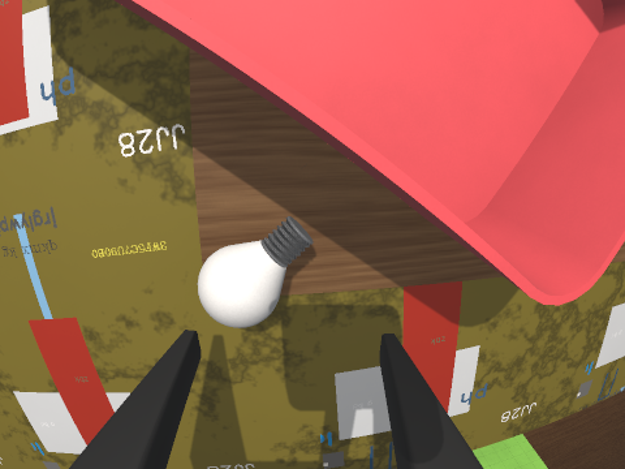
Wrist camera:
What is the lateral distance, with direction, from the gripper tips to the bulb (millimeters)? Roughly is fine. Left by 13 millimetres
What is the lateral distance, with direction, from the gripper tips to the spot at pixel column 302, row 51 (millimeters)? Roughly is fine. Right by 5 millimetres
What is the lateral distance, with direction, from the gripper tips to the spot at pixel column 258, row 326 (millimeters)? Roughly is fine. Left by 16 millimetres
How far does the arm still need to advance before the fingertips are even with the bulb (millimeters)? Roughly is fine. Around 7 millimetres
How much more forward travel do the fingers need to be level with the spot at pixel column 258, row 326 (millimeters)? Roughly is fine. Around 31 millimetres
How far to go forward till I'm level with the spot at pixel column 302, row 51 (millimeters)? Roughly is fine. Around 43 millimetres
